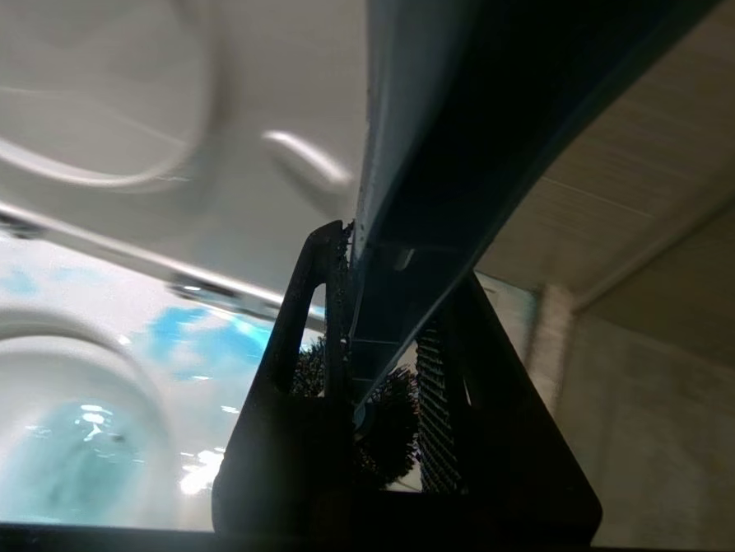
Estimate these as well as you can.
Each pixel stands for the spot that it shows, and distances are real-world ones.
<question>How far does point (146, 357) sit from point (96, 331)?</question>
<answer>Somewhere around 1.8 inches.</answer>
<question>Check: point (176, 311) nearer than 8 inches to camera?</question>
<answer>nope</answer>
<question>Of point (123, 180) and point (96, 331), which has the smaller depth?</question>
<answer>It looks like point (123, 180) is nearer.</answer>
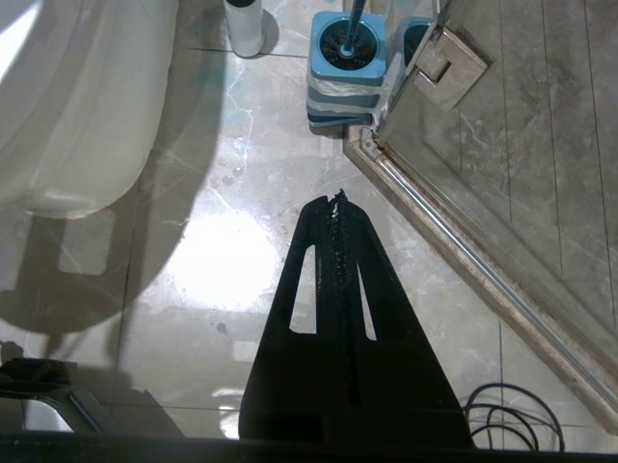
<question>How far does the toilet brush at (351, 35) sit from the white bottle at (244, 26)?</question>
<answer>Somewhere around 7.7 inches.</answer>
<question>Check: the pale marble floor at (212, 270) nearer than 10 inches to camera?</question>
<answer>nope</answer>
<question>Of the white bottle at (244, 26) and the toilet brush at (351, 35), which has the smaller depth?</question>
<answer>It looks like the toilet brush is nearer.</answer>
